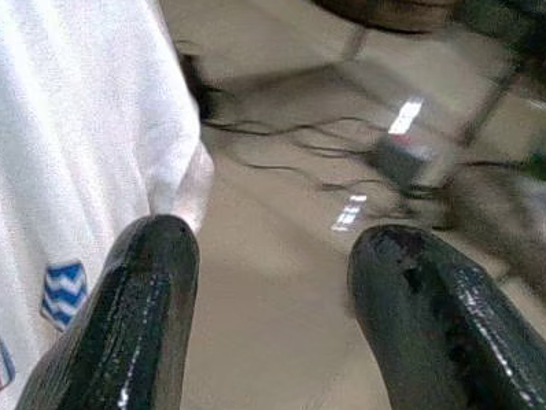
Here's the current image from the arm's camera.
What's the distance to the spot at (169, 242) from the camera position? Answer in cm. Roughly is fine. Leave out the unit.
8

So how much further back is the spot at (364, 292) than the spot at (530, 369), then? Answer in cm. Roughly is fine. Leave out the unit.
4

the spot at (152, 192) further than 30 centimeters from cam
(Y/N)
Y

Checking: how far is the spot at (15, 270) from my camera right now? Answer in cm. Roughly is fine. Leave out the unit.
27

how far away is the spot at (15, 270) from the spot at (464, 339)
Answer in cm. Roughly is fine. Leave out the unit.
26

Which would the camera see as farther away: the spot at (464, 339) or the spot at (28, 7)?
spot at (28, 7)

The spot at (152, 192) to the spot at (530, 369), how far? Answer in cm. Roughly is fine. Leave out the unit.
31

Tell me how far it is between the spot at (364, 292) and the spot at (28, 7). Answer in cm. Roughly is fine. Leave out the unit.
23

